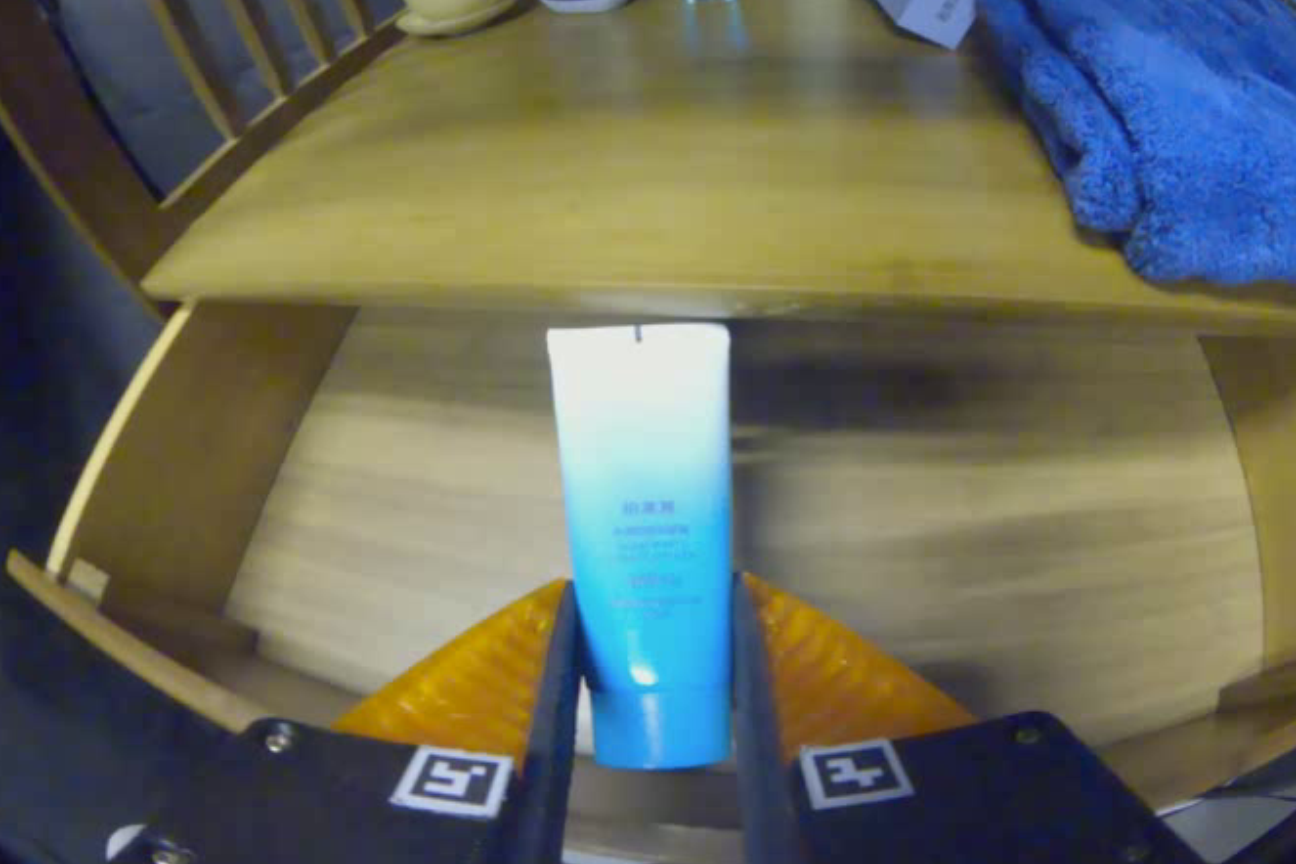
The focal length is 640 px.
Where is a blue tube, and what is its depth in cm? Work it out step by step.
Location: (638, 374)
Edge pixels: (572, 547), (729, 545)
Size in pixels = √((729 − 572)² + (547 − 545)²) = 157 px
True size ≈ 3.2 cm
Distance = focal length × true size / size in pixels = 640 × 3.2 / 157 = 13.0 cm
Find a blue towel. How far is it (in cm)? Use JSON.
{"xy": [1177, 169], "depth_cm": 11.9}
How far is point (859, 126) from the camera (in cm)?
22.0
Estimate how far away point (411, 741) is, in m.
0.07
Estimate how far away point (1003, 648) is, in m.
0.19
